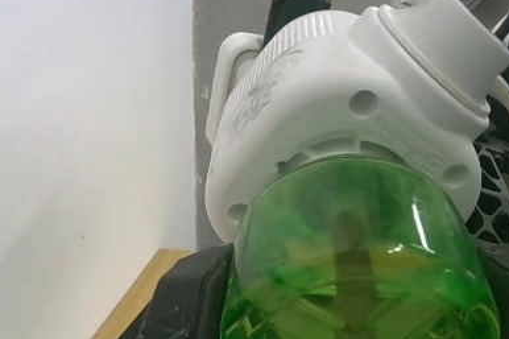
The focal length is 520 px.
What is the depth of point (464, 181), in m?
0.10
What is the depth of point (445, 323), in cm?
7.6
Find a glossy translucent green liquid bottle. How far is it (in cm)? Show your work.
Location: (360, 326)
Edge pixels: (227, 294), (491, 294)
Apparent size = 491 - 227 = 264 px
True size ≈ 3.9 cm
Depth = focal length · true size / apparent size = 520 · 3.9 / 264 = 7.7 cm
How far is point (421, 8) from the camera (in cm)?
10.2
